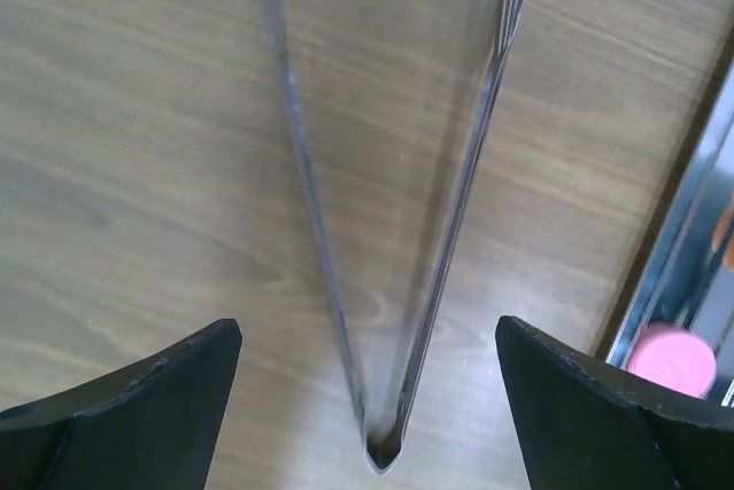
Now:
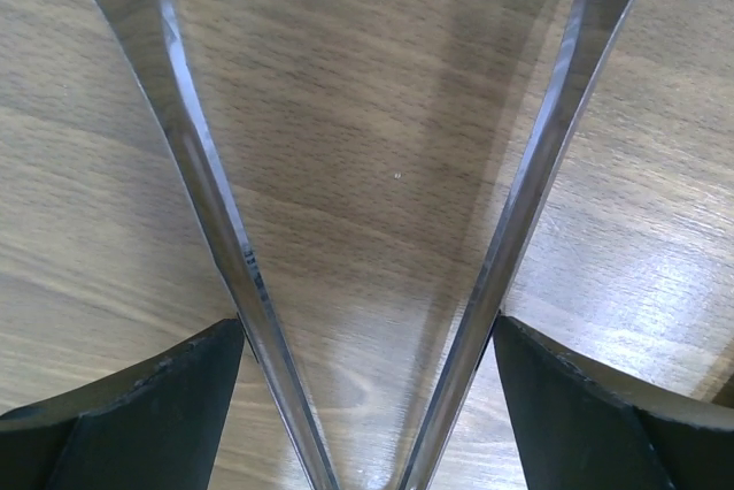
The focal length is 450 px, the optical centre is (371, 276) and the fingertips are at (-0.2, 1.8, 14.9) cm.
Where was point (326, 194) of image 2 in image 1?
[361, 166]
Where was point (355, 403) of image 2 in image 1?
[373, 316]
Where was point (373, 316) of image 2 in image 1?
[386, 249]
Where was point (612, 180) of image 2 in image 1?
[522, 161]
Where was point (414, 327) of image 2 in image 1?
[411, 256]
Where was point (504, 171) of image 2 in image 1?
[461, 155]
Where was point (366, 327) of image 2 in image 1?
[381, 257]
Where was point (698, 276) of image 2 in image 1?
[584, 223]
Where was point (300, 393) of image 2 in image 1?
[339, 309]
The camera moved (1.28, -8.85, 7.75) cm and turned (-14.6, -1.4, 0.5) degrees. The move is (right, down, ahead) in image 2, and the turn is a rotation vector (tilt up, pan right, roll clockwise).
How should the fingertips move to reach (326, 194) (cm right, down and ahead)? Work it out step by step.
Match in image 1: (361, 166)
Lens distortion: small
Corrected for the turn = (361, 166) rotated by (14.6, 1.4, -0.5) degrees = (370, 33)
Shift in y = 33 - 194 = -161 px
Pixels from centre = 33 - 276 = -243 px
Depth = (focal length * move down - pixels from centre * move ahead) / shift = (450 * (-8.85) - (-243) * 7.75) / (-161) = (-3982.5 - (-1883.25)) / (-161) = -2099.25 / (-161) = 13.0 cm
Right of the camera = (x - centre x) * depth / focal length = (326 - 371) * 13.0 / 450 = -1.3 cm
Down from the camera = (y - centre y) * depth / focal length = (194 - 276) * 13.0 / 450 = -2.4 cm
From the fingertips = (right, down, depth) - fingertips = (-1.3, -2.4, 13.0) - (-0.2, 1.8, 14.9) = (-1.1, -4.2, -1.9) cm
Between the fingers? no
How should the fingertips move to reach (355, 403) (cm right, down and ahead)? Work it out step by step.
Match in image 1: (373, 316)
Lens distortion: small
Corrected for the turn = (373, 316) rotated by (14.6, 1.4, -0.5) degrees = (384, 200)
Shift in y = 200 - 403 = -203 px
Pixels from centre = 200 - 276 = -76 px
Depth = (focal length * move down - pixels from centre * move ahead) / shift = (450 * (-8.85) - (-76) * 7.75) / (-203) = (-3982.5 - (-589)) / (-203) = -3393.5 / (-203) = 16.7 cm
Right of the camera = (x - centre x) * depth / focal length = (355 - 371) * 16.7 / 450 = -0.6 cm
Down from the camera = (y - centre y) * depth / focal length = (403 - 276) * 16.7 / 450 = 4.7 cm
From the fingertips = (right, down, depth) - fingertips = (-0.6, 4.7, 16.7) - (-0.2, 1.8, 14.9) = (-0.4, 2.9, 1.8) cm
Between the fingers? no
